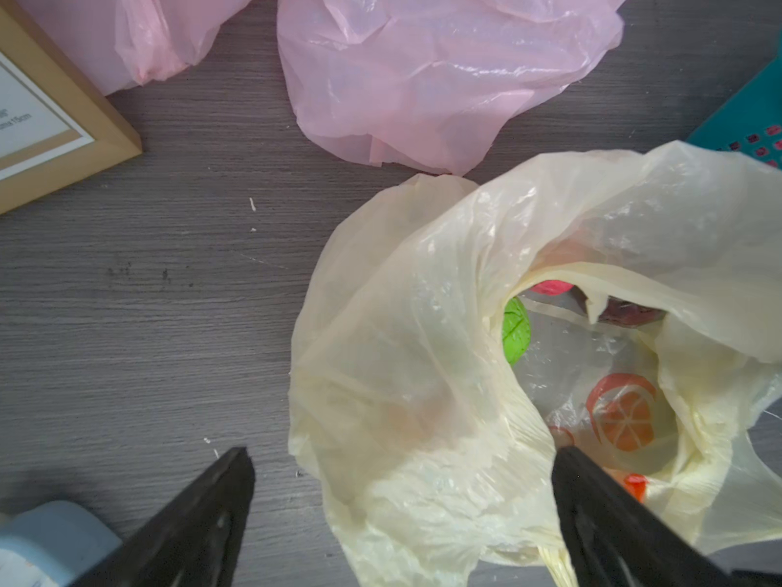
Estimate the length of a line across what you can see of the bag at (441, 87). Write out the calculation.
Actual size: about 17.8 cm
Opposite edges: (287, 87), (565, 87)
Size in the image = 565 - 287 = 278 px
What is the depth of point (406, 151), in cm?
24.0
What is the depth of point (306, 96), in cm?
21.1
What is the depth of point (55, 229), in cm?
22.4
